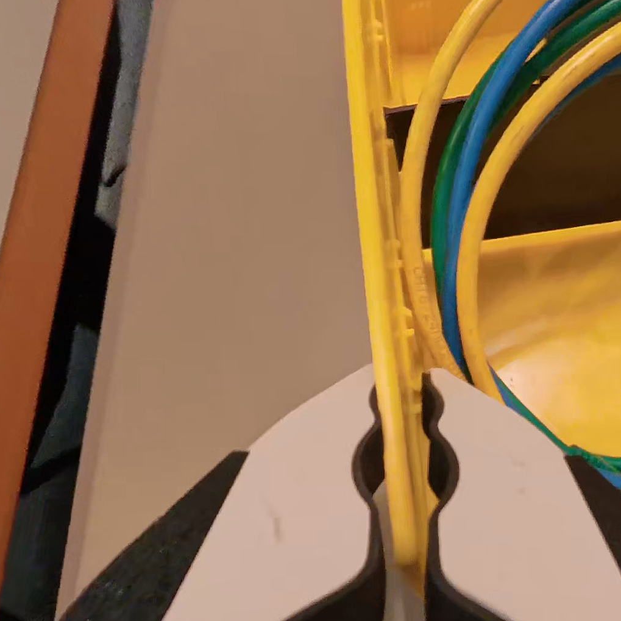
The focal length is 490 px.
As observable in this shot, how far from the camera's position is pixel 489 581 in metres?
0.060

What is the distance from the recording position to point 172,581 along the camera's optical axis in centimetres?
6.9

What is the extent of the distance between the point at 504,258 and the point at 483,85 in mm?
88

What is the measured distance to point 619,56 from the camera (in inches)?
5.24

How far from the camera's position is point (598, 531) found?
65 millimetres

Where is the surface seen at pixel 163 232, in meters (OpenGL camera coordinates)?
(-0.072, 0.036, -0.288)

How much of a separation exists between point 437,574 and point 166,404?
0.643 ft

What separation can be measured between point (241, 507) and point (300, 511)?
1.0 cm

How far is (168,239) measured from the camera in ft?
0.935

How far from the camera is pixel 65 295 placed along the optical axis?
297mm

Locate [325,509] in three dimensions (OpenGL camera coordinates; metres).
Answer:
(0.002, -0.033, -0.078)

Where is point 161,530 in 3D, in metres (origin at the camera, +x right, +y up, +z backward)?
(-0.023, -0.035, -0.078)

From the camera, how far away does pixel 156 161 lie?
31.2 cm

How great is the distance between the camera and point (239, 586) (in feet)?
0.217

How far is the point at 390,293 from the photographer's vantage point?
0.407 feet
